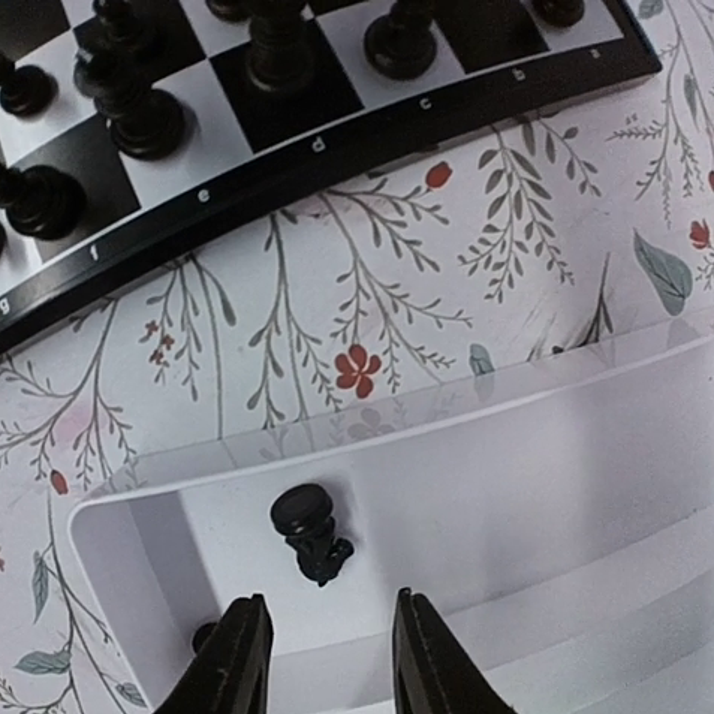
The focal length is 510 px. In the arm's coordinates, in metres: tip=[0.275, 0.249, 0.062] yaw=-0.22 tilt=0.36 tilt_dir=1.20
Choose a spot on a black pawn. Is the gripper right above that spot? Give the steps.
Black pawn: at (27, 90)
Spot straight below the gripper: (318, 532)
Error right in the picture ≈ -0.077 m
Error up in the picture ≈ 0.124 m
Picture right, in the arm's axes = (cos(yaw), sin(yaw)) = (cos(-0.22), sin(-0.22)) = (0.976, -0.218)
Picture up, in the arm's axes = (-sin(yaw), cos(yaw)) = (0.218, 0.976)
Move = error right · picture right + error up · picture up = -0.077 · (0.976, -0.218) + 0.124 · (0.218, 0.976) = (-0.048, 0.138) m
Target = tip + move = (0.275, 0.249) + (-0.048, 0.138) = (0.227, 0.387) m
Distance to move = √((-0.048)² + 0.138²) = 0.146 m
Lined up (within 0.02 m)? 0.146 ≥ 0.02, so no
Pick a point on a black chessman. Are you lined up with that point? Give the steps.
Black chessman: at (41, 201)
Spot straight below the gripper: (318, 532)
Error right in the picture ≈ -0.068 m
Error up in the picture ≈ 0.090 m
Picture right, in the arm's axes = (cos(yaw), sin(yaw)) = (cos(-0.22), sin(-0.22)) = (0.976, -0.218)
Picture up, in the arm's axes = (-sin(yaw), cos(yaw)) = (0.218, 0.976)
Move = error right · picture right + error up · picture up = -0.068 · (0.976, -0.218) + 0.090 · (0.218, 0.976) = (-0.047, 0.103) m
Target = tip + move = (0.275, 0.249) + (-0.047, 0.103) = (0.228, 0.352) m
Distance to move = √((-0.047)² + 0.103²) = 0.113 m
Lined up (within 0.02 m)? 0.113 ≥ 0.02, so no
